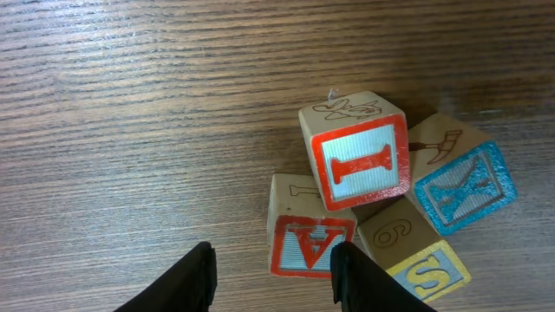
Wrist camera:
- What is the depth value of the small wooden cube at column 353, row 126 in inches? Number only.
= 3.3
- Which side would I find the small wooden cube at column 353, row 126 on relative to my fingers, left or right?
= right
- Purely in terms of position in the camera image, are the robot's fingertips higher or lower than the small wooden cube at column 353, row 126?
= lower
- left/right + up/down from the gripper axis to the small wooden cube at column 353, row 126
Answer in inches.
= right: 0.9, up: 1.7
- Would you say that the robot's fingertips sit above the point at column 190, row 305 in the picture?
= yes
